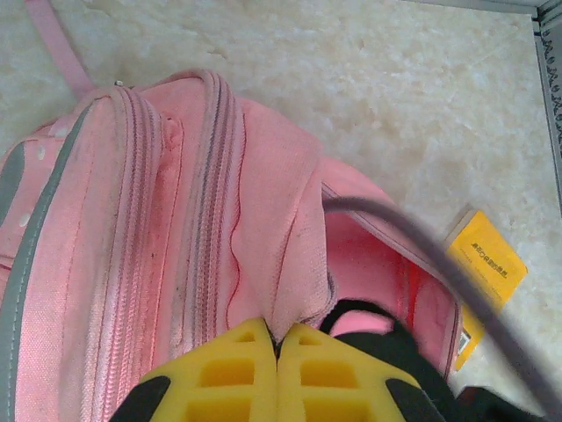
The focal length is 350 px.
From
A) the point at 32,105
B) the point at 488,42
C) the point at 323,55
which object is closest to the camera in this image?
the point at 32,105

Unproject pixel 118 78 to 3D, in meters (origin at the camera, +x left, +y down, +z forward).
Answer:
(0.203, -0.170, 0.438)

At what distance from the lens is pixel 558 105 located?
25.92 inches

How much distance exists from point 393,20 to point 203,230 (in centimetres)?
59.4

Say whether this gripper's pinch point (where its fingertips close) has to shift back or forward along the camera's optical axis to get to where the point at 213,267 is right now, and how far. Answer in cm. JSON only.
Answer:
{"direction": "forward", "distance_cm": 2.4}

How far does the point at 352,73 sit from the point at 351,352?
0.531 m

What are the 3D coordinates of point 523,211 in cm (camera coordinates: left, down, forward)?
(-43.3, 0.1, 60.0)

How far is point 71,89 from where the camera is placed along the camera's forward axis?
1.380 ft

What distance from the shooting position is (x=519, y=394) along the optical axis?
55.4 centimetres

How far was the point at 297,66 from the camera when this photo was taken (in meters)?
0.509

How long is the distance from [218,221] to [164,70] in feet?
1.338

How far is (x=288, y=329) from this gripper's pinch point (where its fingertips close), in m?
0.011

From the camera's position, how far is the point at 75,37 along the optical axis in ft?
1.408

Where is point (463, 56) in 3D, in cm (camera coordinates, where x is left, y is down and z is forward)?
(-32.7, -27.1, 60.0)

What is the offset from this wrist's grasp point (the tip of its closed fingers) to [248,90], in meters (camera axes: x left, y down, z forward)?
(0.043, -0.203, 0.391)

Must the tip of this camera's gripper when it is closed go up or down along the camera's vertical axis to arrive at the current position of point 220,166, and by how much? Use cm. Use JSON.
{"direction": "up", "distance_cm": 5.0}

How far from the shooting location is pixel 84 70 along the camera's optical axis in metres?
0.427

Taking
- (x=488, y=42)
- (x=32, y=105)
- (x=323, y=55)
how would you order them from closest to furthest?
(x=32, y=105)
(x=323, y=55)
(x=488, y=42)

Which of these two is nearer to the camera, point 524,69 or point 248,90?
point 248,90

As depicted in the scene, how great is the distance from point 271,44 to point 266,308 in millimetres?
491

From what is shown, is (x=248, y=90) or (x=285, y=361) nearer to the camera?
(x=285, y=361)

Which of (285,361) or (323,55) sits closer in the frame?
(285,361)

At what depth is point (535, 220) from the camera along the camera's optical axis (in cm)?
60.5

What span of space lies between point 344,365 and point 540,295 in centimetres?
69.1

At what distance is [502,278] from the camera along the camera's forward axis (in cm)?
55.1

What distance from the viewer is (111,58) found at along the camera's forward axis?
43.8cm

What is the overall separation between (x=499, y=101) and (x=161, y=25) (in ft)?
1.894
